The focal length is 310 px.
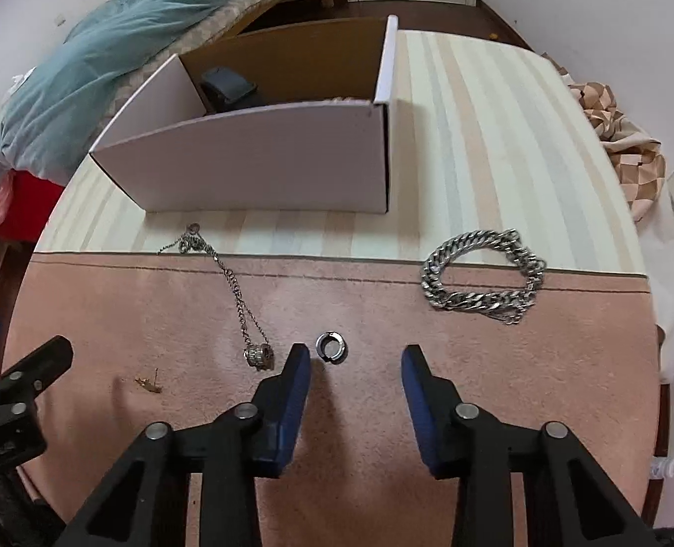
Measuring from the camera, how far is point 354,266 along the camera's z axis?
0.496 feet

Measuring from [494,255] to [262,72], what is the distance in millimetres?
213

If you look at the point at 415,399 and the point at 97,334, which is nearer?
the point at 415,399

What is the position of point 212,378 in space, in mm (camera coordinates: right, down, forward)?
(-63, 52, 137)

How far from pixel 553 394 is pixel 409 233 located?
110 millimetres

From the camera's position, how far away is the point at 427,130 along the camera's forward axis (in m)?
0.187

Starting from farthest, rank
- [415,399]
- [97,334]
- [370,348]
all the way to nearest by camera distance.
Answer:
[97,334]
[370,348]
[415,399]

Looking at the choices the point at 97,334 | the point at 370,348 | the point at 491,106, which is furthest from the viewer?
the point at 491,106

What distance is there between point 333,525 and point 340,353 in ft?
0.266

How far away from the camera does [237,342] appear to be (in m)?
0.143

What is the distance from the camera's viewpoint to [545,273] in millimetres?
133

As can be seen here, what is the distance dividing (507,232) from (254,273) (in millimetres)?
136

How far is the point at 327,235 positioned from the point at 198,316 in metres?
0.083

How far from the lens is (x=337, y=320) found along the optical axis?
0.461 ft

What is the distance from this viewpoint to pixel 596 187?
0.491ft

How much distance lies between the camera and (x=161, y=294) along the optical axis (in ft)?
0.534

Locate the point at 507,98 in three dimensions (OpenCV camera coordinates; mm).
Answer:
(142, -150, 198)

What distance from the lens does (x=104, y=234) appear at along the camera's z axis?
7.81 inches

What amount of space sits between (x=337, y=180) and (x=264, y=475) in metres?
0.125

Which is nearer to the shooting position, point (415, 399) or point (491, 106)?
point (415, 399)

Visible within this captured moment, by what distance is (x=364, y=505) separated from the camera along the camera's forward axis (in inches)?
4.03

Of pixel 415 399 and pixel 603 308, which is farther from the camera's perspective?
pixel 603 308

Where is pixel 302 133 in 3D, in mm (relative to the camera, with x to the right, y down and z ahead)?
(-15, -58, 117)
